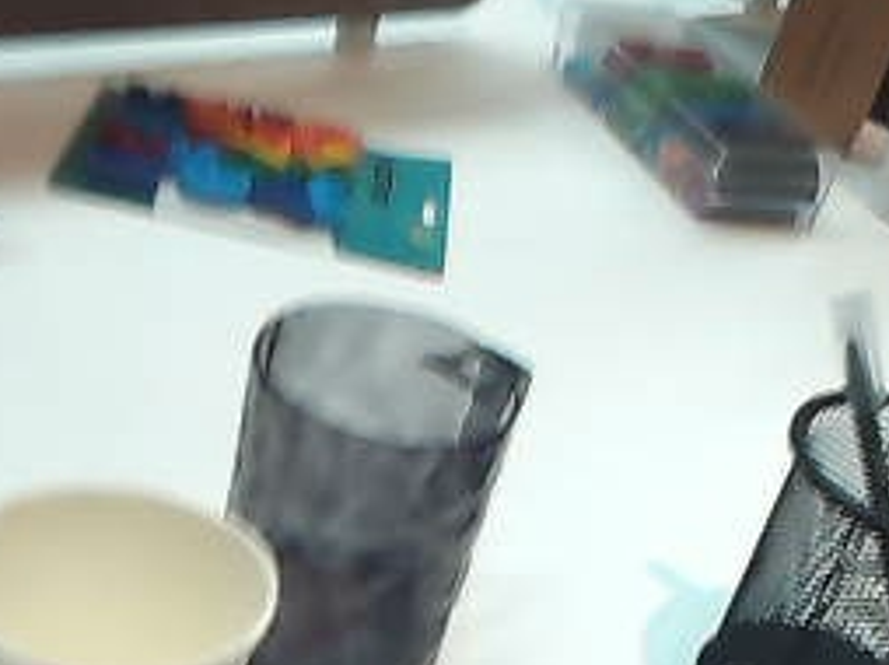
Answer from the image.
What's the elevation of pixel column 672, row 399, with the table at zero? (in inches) Its height is 0.0 inches.
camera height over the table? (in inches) It's 12.5 inches up.
